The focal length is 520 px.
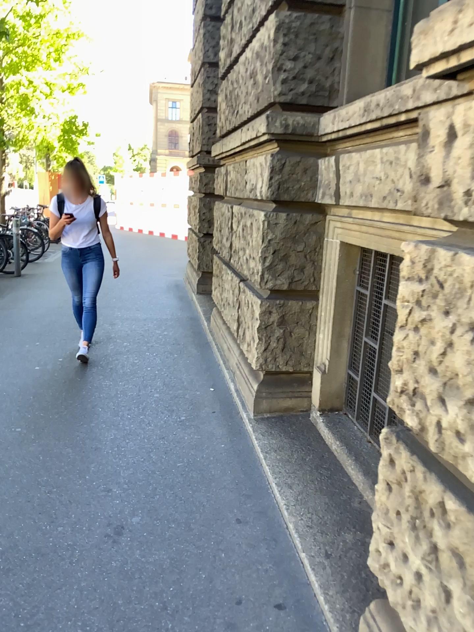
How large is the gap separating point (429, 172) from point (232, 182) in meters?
2.68

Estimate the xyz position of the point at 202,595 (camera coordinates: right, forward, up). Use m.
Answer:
(-0.13, 1.87, -1.00)

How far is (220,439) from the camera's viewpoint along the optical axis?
3.03 meters

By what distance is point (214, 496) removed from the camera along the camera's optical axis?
8.11 feet

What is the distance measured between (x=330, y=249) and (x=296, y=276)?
0.83ft

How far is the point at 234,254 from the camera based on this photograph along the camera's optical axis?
12.0 ft

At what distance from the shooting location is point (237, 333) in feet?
12.0

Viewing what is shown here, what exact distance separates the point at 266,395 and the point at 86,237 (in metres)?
2.15

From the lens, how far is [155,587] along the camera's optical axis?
1900mm

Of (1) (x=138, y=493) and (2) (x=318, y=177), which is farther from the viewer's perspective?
(2) (x=318, y=177)

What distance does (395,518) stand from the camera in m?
1.37

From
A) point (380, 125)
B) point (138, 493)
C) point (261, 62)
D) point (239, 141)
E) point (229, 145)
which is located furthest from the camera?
point (229, 145)

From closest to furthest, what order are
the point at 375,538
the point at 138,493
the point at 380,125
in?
1. the point at 375,538
2. the point at 380,125
3. the point at 138,493

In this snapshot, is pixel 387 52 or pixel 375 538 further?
pixel 387 52

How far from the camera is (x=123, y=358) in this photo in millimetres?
4469

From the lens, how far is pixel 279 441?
2.92m

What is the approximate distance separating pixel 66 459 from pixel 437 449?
2.15 m

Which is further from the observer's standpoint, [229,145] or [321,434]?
[229,145]

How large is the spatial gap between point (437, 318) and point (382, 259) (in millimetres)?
1505

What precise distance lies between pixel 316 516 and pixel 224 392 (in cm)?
160

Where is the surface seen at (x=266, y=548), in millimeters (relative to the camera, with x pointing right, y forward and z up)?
(115, 2117, -944)

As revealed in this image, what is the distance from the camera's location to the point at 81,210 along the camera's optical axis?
4.29 m

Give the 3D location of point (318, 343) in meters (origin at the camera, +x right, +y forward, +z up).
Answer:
(0.47, 3.05, -0.17)
